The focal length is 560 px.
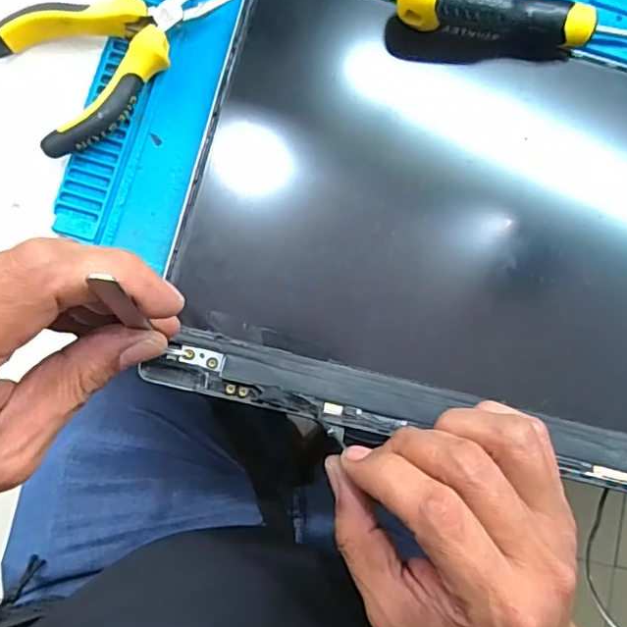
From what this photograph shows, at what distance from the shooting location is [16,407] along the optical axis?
198 millimetres

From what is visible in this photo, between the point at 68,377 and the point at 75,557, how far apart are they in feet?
0.92

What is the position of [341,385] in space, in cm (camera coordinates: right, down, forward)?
(1.4, 3.5, 27.9)

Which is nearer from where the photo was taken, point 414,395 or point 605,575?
point 414,395

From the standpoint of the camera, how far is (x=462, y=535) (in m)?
0.20

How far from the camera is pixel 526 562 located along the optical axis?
0.21 m

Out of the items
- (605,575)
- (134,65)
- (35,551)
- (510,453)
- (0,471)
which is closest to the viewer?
(0,471)

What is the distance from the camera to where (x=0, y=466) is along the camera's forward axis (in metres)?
0.20

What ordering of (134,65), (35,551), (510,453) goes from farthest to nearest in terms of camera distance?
1. (35,551)
2. (134,65)
3. (510,453)

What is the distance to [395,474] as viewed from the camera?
22.2cm

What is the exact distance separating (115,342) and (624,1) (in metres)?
0.33

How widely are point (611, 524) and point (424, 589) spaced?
971 millimetres

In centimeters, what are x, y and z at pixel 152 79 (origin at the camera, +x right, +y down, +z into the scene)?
(-8.4, -12.2, 28.9)

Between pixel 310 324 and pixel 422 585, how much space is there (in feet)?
0.41

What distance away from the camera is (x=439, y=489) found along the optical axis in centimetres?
21.2

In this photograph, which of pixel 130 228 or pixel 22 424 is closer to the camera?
pixel 22 424

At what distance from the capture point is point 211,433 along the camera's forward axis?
47.3cm

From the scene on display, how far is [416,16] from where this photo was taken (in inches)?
11.09

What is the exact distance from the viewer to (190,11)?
28.2 centimetres

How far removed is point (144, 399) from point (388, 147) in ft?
1.57

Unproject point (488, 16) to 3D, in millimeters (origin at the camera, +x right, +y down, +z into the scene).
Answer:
(89, -152, 280)

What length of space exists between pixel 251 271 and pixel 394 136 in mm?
532
